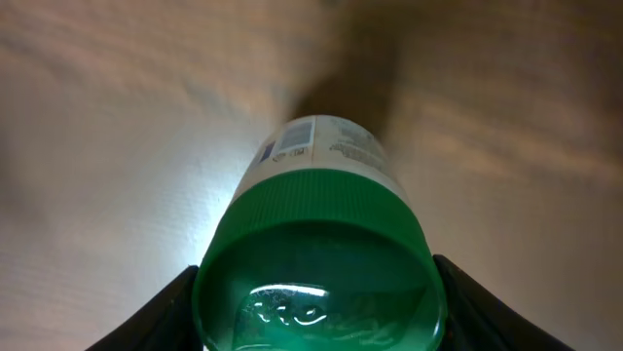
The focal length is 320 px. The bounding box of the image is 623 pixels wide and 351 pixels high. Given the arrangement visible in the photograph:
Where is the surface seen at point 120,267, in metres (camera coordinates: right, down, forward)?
(-0.126, 0.063, 0.210)

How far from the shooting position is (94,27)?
17.4 cm

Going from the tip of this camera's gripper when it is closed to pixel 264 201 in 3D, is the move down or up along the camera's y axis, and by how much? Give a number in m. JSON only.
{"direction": "up", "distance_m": 0.029}

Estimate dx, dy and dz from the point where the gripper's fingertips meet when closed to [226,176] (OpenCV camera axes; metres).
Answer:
(-0.050, -0.033, 0.098)

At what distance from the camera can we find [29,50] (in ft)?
0.584

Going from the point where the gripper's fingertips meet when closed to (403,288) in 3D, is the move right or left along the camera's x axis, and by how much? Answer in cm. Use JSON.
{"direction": "right", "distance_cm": 2.1}

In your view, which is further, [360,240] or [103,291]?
[103,291]

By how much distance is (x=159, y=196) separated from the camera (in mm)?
197

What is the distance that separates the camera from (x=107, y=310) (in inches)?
8.58

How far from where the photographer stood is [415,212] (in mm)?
194

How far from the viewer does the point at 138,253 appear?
207mm

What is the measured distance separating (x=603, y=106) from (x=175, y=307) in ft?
0.765

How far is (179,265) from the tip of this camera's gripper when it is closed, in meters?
0.143

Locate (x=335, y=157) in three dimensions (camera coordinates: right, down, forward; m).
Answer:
(0.007, -0.004, 0.085)

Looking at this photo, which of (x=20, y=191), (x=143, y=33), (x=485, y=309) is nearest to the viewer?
(x=485, y=309)

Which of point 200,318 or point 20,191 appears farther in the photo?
point 20,191

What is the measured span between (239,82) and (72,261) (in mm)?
166

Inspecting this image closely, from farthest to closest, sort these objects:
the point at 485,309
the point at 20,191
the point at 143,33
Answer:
1. the point at 20,191
2. the point at 143,33
3. the point at 485,309

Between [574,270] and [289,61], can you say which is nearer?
[289,61]

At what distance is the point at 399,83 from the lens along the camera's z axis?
177 millimetres

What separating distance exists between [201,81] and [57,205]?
0.125 metres

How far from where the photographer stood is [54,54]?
0.584ft

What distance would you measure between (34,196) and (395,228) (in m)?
0.234

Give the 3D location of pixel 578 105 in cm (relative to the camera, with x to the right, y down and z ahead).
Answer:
(15.3, -3.9, 17.7)

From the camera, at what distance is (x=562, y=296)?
205 mm

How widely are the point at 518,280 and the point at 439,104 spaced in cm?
12.7

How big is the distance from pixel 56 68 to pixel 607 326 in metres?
0.381
